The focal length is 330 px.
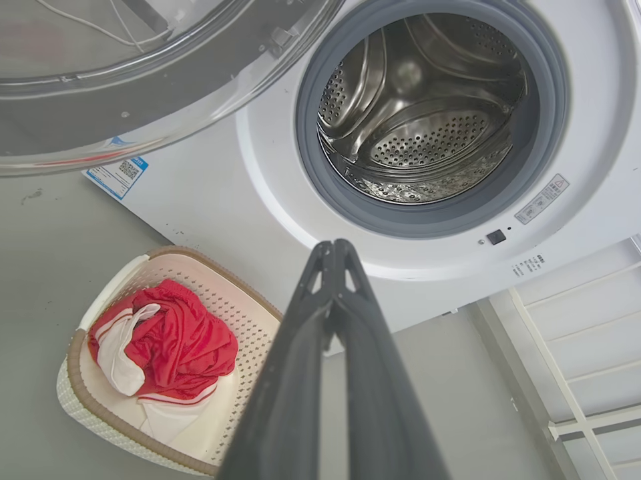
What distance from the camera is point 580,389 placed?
5.166 ft

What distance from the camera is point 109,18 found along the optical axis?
21.8 cm

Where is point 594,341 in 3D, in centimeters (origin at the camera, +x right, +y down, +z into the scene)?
(137.5, 51.2, 153.1)

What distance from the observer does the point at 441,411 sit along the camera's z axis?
1.075 m

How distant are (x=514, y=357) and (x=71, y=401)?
195.5 centimetres

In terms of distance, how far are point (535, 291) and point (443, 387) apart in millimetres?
933

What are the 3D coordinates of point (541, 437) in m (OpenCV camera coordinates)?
(1.115, 1.003, 1.563)

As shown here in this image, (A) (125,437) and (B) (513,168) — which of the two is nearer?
(A) (125,437)

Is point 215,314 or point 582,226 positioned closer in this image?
point 582,226

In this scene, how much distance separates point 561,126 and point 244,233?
0.494 metres

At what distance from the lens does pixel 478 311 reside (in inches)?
66.87

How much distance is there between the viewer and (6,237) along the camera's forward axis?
470 mm

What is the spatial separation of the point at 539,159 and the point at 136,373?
0.597 metres

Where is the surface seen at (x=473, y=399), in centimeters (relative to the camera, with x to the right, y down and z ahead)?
(61.3, 64.5, 128.0)

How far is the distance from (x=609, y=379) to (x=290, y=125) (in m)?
1.990

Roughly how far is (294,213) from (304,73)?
0.707 feet

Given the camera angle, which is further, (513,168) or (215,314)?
(215,314)

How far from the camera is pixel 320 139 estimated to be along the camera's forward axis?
0.485 metres

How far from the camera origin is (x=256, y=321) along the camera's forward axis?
574mm

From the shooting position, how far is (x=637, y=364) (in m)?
1.411

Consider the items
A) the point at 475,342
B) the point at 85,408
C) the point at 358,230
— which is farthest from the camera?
the point at 475,342

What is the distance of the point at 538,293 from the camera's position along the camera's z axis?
1687 mm

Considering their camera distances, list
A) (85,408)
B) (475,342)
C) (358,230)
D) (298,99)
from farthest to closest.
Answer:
(475,342) > (358,230) > (298,99) > (85,408)
